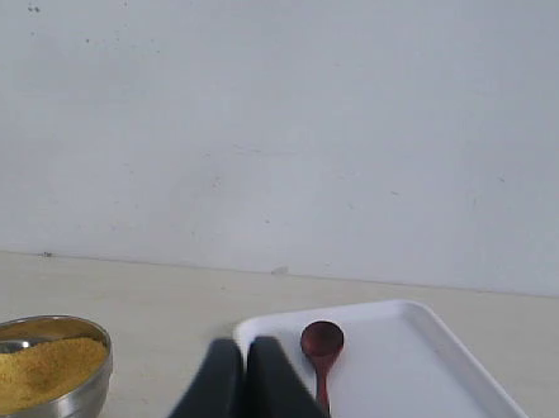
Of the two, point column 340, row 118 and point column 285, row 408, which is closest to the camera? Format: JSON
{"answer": "point column 285, row 408"}
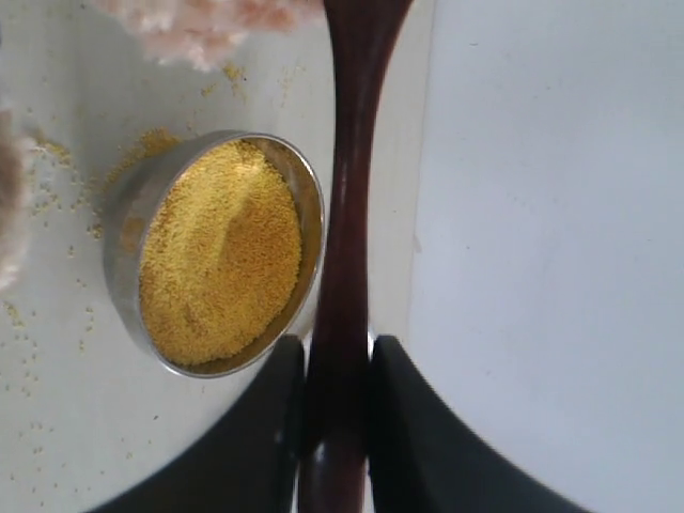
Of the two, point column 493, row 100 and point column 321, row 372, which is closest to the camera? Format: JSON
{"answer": "point column 321, row 372"}
